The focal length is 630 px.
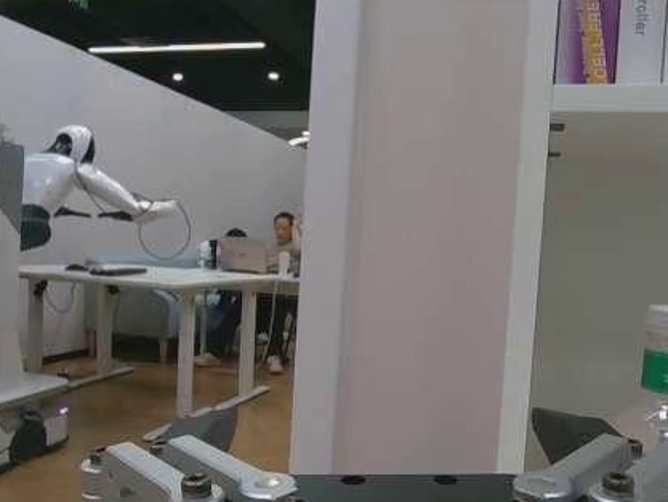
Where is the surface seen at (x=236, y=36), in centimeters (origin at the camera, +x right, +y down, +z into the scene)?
(-104.3, -228.4, 681.1)

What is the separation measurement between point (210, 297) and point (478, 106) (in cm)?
405.7

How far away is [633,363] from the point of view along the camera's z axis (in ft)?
2.01

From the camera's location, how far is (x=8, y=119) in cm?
390.0

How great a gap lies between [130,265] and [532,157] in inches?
143.21

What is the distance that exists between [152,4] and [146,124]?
2630 mm

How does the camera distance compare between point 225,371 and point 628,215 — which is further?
point 225,371

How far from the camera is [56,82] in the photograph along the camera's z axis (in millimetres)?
4239

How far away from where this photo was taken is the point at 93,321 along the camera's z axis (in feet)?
14.51

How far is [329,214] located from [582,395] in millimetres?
330

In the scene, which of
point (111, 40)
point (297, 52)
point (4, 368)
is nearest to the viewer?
point (4, 368)

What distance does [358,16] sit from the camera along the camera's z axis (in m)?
0.70

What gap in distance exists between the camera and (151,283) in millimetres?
3064

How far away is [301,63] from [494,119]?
242.70 inches

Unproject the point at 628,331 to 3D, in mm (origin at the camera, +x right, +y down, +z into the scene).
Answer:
(292, 79, 615)

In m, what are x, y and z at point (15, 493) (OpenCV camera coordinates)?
(-1.131, 0.858, 2.224)

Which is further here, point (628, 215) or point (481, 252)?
point (481, 252)

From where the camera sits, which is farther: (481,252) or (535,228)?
(481,252)

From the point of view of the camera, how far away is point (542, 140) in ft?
1.37

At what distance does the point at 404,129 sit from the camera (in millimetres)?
702

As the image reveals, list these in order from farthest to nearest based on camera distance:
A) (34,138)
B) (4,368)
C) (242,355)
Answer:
(34,138), (242,355), (4,368)

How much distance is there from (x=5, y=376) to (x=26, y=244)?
0.52 m

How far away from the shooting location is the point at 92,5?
23.364 ft
